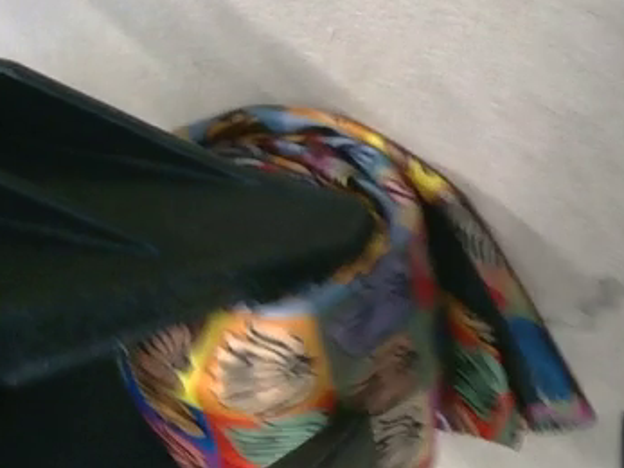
Give the depth of the surface at (477, 98) relative to the camera.
about 135 millimeters
Say the depth of the surface at (83, 263).
about 144 millimeters
What depth does the camera see the surface at (405, 45) at?
about 144 millimeters
From where this photo was taken, how far away is the surface at (376, 13)?
about 146 millimeters
Distance from camera to the surface at (551, 49): does it exceed 48 millimeters? Return a boolean.
true
Calculate the distance from the surface at (549, 87) to the surface at (376, 13).
about 41 millimeters
Tell me if the surface at (527, 101) is beyond 60 millimeters from the camera. Return a boolean.
true
